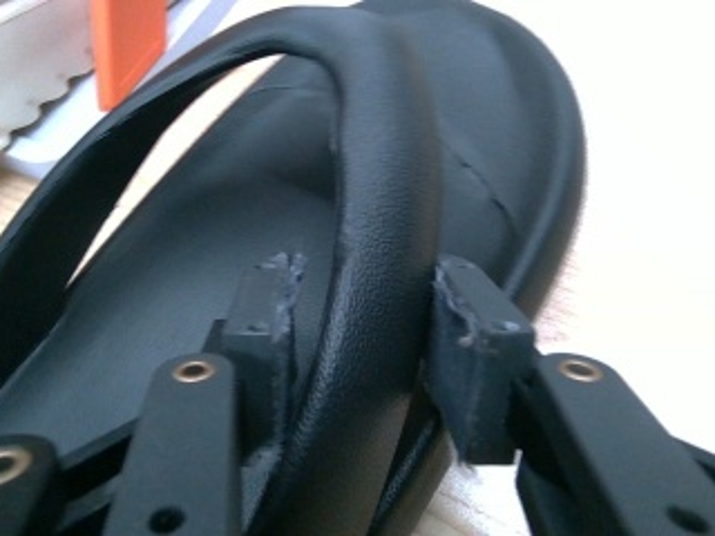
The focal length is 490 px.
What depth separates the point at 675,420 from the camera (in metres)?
0.122

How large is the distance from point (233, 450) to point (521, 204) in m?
0.105

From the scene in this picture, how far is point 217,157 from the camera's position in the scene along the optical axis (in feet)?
0.541

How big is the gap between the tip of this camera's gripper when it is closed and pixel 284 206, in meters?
0.051

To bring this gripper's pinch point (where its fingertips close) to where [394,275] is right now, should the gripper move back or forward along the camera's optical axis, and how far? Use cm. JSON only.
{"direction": "back", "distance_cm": 3.0}

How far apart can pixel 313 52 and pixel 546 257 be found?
75mm

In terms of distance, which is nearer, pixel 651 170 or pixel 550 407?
pixel 550 407

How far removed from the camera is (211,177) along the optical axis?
163 millimetres

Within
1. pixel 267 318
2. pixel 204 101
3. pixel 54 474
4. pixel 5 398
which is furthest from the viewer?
pixel 204 101

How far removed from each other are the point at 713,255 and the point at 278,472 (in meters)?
0.134

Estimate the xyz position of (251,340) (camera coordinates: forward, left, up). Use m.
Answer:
(0.074, 0.016, -0.011)

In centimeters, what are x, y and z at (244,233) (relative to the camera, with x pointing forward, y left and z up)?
(15.3, 3.6, 1.1)

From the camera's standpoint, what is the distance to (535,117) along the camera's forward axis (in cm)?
15.6

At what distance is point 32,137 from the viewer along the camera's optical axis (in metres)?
0.173

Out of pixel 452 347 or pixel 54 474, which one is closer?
pixel 54 474

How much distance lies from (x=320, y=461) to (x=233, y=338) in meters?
0.023

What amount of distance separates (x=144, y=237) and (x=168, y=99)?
0.052 meters

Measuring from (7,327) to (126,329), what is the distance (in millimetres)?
32

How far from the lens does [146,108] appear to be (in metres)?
0.126

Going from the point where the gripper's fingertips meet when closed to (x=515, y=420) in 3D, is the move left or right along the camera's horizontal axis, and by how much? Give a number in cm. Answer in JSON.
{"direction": "right", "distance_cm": 2.3}

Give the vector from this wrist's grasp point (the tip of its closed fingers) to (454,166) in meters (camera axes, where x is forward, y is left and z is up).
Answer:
(0.033, -0.029, 0.036)

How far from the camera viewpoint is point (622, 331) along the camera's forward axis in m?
0.133

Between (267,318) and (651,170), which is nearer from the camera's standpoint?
(267,318)

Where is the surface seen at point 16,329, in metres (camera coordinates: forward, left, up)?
(0.133, 0.099, -0.018)

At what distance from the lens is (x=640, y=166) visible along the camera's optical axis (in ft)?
0.518

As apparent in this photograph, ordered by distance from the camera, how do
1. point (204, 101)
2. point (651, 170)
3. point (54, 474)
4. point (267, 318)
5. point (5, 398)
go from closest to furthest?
point (54, 474), point (267, 318), point (5, 398), point (651, 170), point (204, 101)

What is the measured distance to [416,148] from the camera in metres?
0.087
